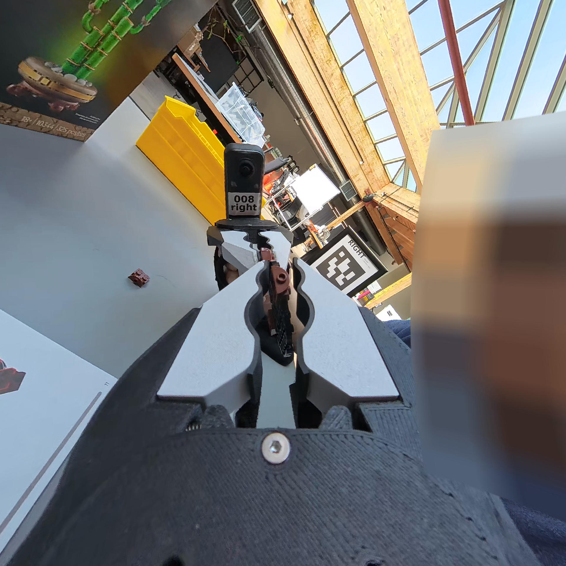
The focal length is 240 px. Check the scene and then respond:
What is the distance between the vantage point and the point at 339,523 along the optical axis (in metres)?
0.041

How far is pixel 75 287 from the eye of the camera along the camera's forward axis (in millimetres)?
197

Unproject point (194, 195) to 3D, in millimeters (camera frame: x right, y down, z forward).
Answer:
(-183, -181, 490)

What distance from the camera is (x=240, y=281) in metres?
0.111

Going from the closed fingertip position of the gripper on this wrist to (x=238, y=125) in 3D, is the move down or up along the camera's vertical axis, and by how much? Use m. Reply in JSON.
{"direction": "up", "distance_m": 1.134}

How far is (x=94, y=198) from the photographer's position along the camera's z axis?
274mm

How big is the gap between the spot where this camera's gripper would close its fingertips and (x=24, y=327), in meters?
0.173

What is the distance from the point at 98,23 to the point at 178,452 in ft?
1.082

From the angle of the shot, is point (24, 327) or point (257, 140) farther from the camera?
point (257, 140)

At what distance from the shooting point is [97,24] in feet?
0.668

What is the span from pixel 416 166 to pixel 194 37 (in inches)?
181.77

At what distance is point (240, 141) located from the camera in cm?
146.9

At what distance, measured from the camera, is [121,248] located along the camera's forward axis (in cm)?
26.6

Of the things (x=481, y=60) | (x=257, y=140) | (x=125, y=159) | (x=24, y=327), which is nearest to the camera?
(x=24, y=327)

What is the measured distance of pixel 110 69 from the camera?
248mm

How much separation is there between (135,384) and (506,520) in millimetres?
87

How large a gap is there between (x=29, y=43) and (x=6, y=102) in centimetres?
6.2

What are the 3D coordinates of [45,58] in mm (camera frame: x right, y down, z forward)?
(-202, -191, 202)

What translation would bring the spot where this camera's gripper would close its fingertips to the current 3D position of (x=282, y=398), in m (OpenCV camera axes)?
(0.000, 0.192, 0.212)

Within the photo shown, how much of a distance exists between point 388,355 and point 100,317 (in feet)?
0.741

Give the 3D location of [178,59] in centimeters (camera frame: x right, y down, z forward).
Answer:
(-55.3, -118.0, 125.3)

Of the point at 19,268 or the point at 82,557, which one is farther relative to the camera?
the point at 19,268

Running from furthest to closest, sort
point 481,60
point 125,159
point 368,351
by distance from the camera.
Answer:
point 481,60, point 125,159, point 368,351

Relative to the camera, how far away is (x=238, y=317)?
90 millimetres

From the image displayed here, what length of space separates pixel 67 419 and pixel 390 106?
5.048 m

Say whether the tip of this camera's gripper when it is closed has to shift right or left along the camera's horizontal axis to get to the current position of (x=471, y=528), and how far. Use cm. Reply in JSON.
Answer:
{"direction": "right", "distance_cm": 3.2}
